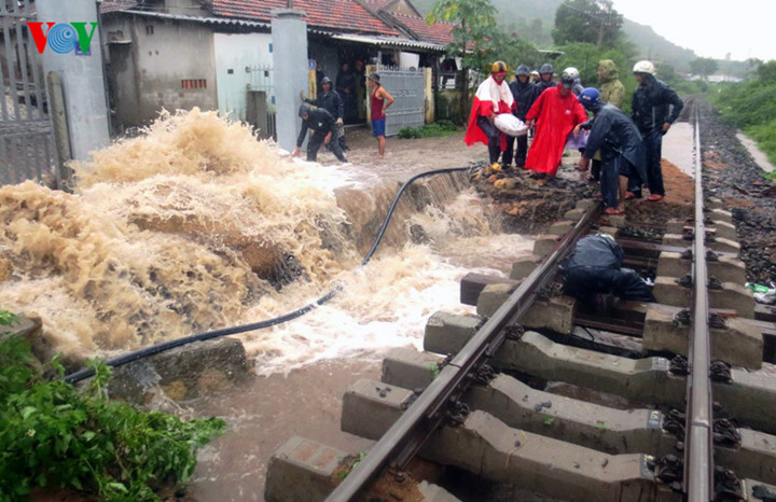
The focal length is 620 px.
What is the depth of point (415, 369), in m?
3.747
